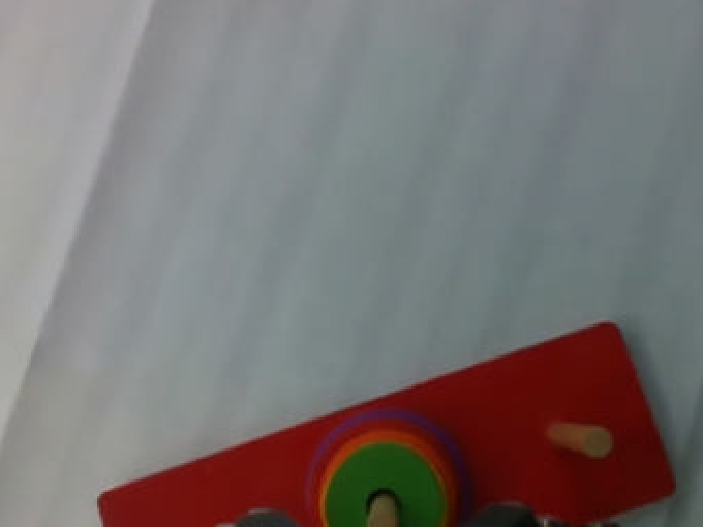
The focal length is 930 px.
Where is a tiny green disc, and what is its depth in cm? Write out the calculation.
Position in the image: (387, 468)
Edge pixels: (323, 498), (445, 498)
Span in pixels = 445 - 323 = 122 px
Actual span ≈ 3.5 cm
Distance from the camera = focal length × actual span / span in pixels = 930 × 3.5 / 122 = 26.7 cm
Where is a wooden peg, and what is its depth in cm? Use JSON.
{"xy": [575, 437], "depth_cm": 25.7}
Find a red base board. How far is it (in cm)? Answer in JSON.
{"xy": [567, 381], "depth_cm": 30.6}
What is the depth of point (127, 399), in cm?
31.6
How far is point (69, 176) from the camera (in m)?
0.32
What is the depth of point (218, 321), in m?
0.32
